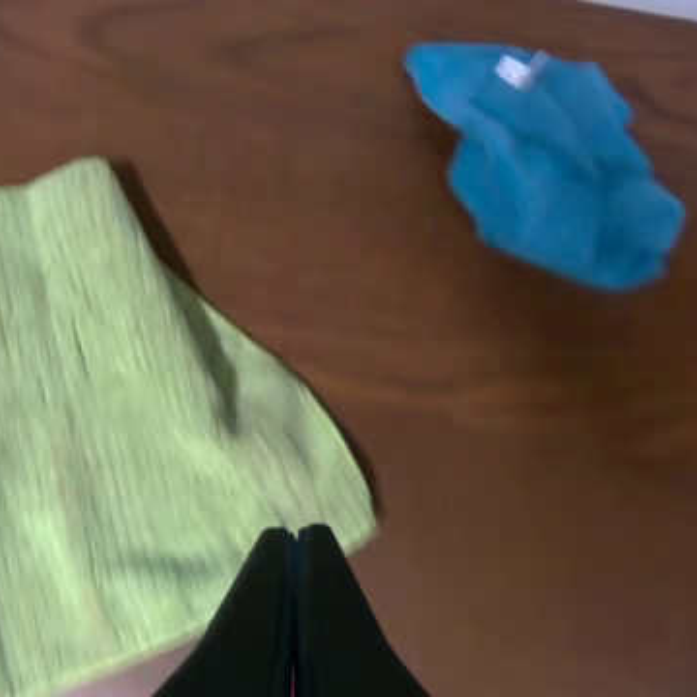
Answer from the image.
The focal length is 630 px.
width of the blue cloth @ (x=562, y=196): 13 centimetres
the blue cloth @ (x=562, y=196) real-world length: 20 centimetres
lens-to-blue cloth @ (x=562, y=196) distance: 40 centimetres
